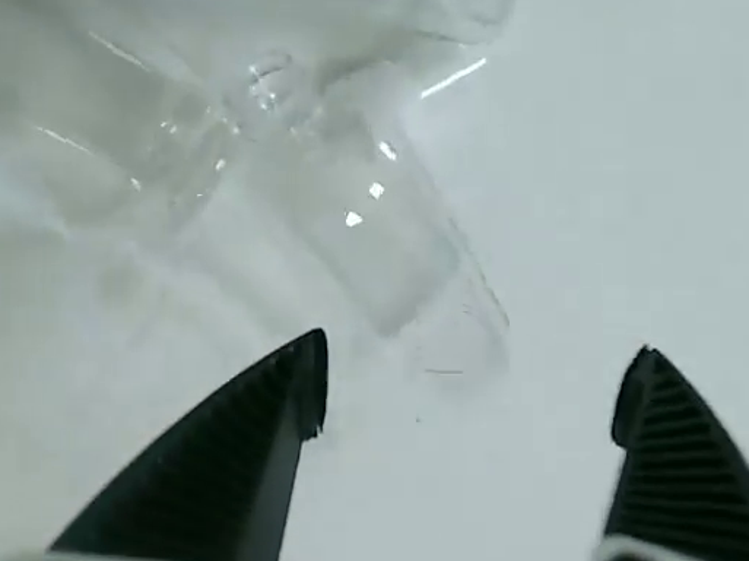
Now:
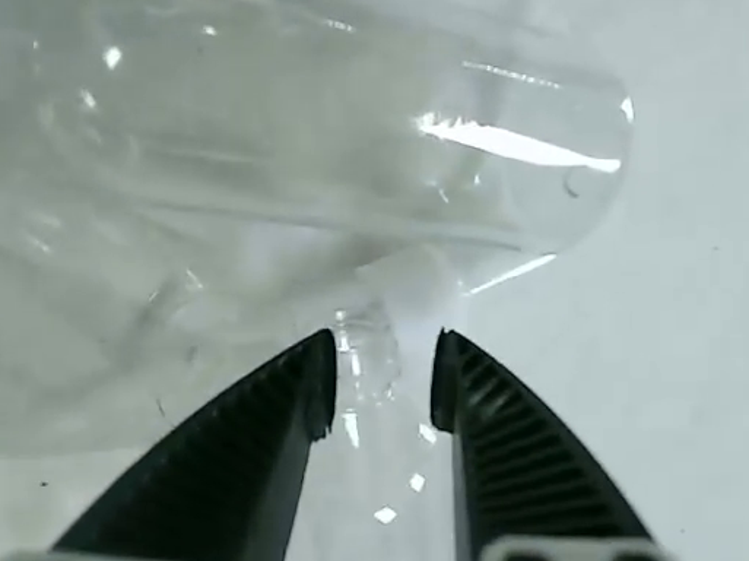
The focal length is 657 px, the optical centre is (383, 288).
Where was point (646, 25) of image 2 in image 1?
out of view
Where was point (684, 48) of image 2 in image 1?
out of view
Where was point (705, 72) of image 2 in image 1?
out of view
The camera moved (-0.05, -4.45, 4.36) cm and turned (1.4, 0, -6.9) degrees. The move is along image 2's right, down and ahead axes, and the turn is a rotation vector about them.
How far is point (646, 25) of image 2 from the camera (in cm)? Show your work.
Same point in image 1: out of view, so can't triangulate
Depth by eye: about 15.2 cm
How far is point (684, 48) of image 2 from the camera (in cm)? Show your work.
Same point in image 1: out of view, so can't triangulate
Depth by eye: about 15.6 cm
